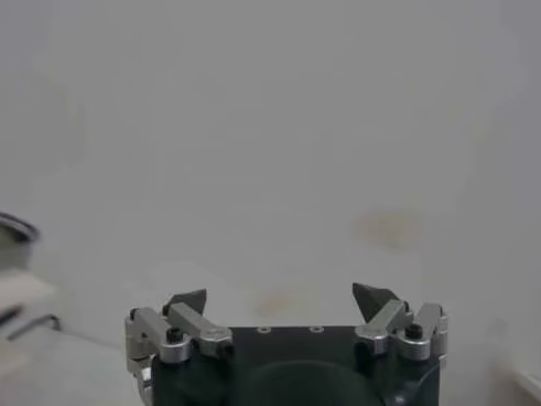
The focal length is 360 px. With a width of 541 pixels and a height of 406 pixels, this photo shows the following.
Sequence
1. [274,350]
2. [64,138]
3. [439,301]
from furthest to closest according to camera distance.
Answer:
[64,138], [439,301], [274,350]

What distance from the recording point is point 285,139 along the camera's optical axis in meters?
0.62

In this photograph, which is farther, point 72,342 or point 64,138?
point 64,138

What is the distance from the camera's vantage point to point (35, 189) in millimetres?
674

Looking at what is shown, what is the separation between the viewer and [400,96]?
2.009 feet

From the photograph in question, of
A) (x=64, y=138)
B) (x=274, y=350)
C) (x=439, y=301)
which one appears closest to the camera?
(x=274, y=350)

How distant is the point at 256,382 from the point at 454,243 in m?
0.56

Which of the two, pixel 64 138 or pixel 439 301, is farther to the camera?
pixel 64 138

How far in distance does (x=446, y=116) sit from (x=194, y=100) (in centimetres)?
43.2

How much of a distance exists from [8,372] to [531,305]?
703 mm

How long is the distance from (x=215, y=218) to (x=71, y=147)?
0.31m

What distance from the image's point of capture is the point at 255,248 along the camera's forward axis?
619 mm

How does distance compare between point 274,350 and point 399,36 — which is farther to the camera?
point 399,36

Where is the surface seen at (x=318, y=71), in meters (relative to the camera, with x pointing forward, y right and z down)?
(0.624, 0.082, -0.224)

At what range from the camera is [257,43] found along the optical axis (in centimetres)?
64.3

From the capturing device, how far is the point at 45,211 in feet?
2.19

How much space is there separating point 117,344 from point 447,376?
1.840 feet

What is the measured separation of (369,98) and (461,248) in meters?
0.29

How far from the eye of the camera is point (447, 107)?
1.990ft

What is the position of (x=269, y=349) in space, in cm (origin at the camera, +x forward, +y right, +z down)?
(15.5, -0.1, 6.3)

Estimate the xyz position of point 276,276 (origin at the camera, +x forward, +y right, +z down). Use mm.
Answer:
(614, 9, 124)

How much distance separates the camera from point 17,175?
2.218 ft

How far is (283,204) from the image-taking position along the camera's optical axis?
61.8cm
